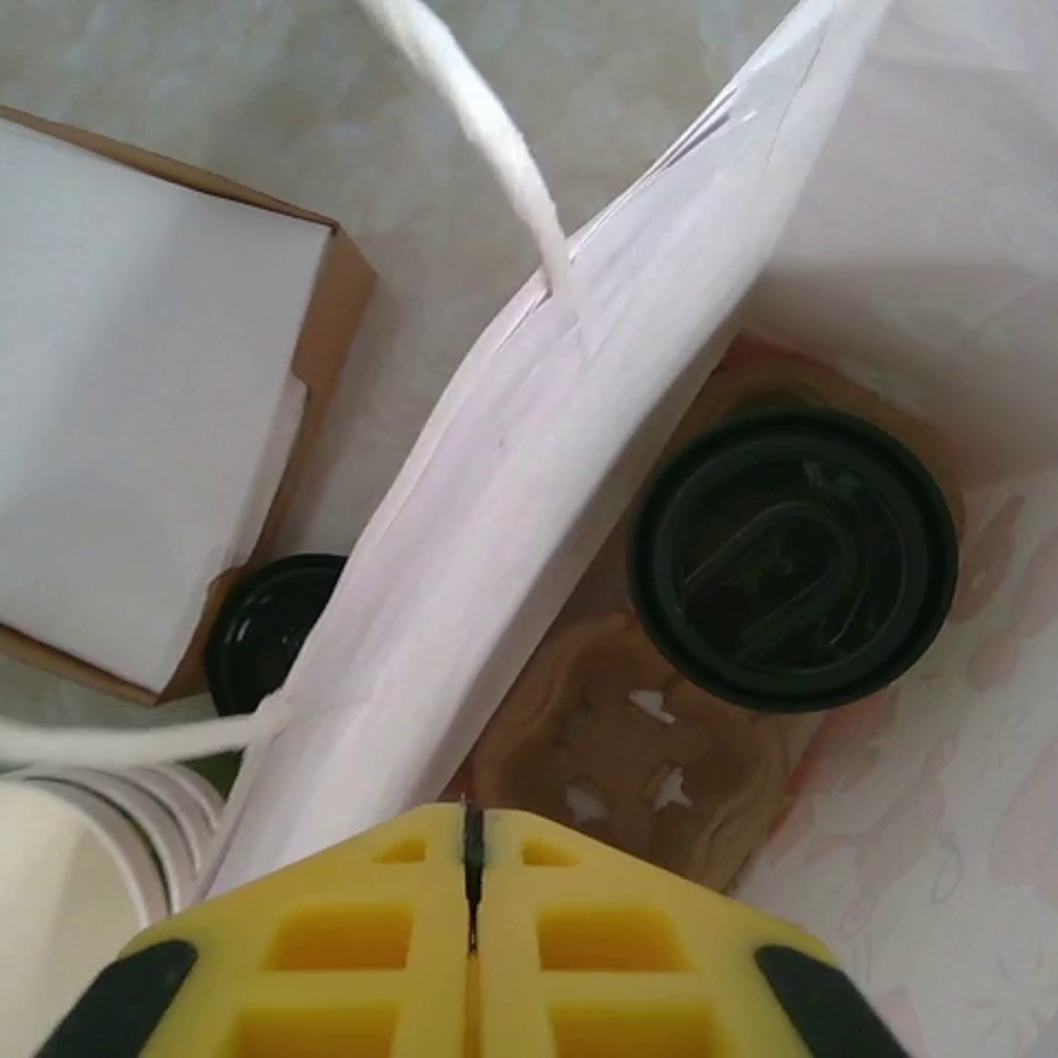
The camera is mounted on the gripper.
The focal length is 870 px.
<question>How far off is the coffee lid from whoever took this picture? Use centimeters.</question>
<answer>Its depth is about 24.3cm.</answer>
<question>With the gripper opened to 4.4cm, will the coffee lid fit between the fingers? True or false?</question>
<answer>False.</answer>
